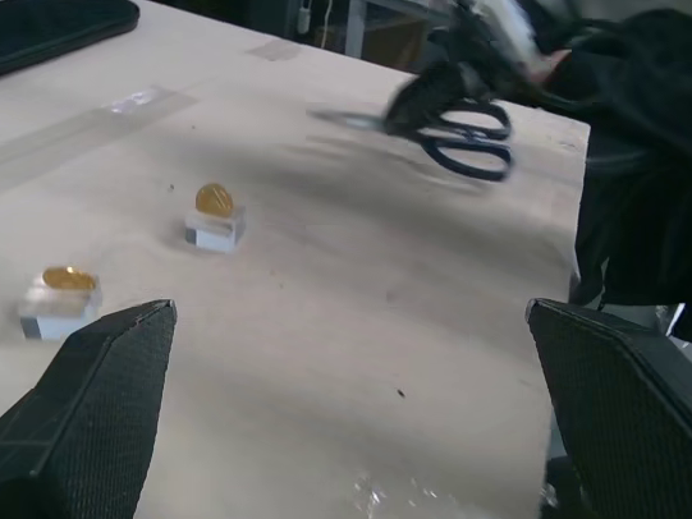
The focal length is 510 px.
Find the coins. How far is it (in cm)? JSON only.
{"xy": [68, 279], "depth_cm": 23.5}
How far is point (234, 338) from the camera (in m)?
0.245
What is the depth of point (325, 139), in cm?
44.2
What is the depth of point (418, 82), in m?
0.366
